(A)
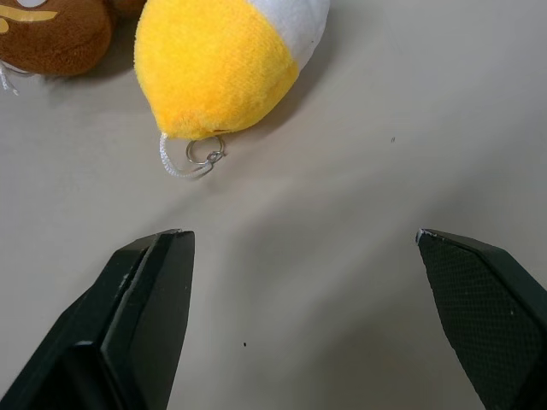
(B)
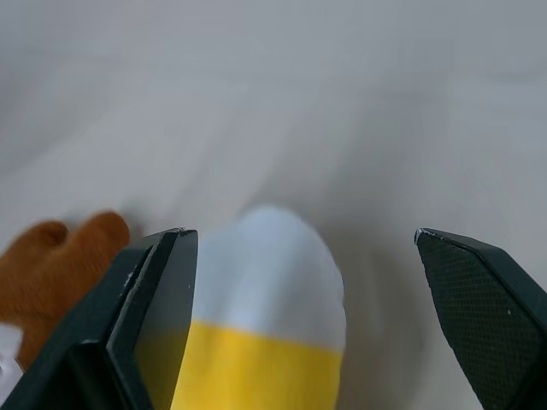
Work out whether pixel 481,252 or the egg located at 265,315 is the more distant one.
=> the egg located at 265,315
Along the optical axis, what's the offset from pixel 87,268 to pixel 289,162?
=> about 0.034m
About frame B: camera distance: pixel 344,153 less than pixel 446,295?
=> no
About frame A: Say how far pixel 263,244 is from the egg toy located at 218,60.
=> about 0.071m
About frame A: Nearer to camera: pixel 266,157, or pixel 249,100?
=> pixel 249,100
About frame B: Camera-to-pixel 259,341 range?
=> about 0.120m
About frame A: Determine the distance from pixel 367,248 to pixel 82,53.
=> about 0.153m
